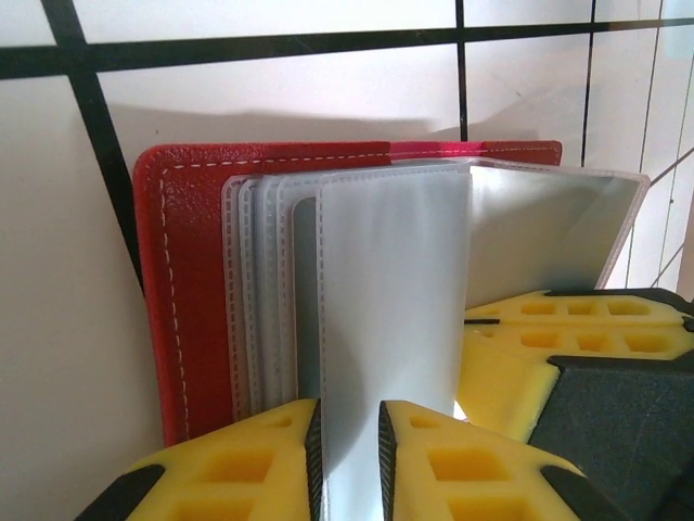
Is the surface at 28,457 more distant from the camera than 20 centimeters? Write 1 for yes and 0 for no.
0

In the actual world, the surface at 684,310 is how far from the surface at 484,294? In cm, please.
5.6

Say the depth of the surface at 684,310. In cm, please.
12.3

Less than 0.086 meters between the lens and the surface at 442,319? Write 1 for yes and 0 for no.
0

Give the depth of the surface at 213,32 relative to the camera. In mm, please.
75

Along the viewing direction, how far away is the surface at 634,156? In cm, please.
25.8

